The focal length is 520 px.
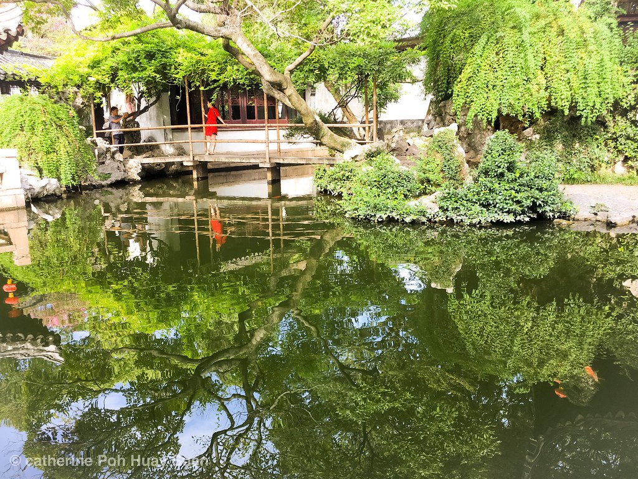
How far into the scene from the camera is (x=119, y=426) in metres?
3.55

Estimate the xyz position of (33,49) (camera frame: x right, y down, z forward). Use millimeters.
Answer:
(-12334, -8191, 22359)

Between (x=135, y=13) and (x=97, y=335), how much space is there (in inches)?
428

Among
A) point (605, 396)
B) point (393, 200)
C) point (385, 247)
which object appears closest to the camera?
point (605, 396)

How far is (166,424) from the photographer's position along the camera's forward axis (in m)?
3.56

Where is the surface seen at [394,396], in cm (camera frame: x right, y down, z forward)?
(56, 115, 380)

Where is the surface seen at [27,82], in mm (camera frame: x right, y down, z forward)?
(-10727, -5782, 19031)

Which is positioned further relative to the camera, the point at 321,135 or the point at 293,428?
the point at 321,135

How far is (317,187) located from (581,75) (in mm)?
6547

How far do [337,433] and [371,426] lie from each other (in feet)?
0.78

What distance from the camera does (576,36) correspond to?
1034 cm

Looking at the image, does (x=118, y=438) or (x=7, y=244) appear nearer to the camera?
(x=118, y=438)

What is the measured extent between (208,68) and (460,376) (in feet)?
42.5

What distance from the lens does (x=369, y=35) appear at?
417 inches

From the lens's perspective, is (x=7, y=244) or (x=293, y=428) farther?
(x=7, y=244)

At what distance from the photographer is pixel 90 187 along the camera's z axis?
1530 cm

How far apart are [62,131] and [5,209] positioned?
2.99 m

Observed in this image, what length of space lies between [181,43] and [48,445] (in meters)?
13.5

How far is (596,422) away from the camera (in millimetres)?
3445

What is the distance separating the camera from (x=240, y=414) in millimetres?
3652

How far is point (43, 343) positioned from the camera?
4824 millimetres

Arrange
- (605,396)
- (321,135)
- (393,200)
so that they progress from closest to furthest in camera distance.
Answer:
1. (605,396)
2. (393,200)
3. (321,135)

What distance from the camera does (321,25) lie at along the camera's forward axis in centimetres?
1205
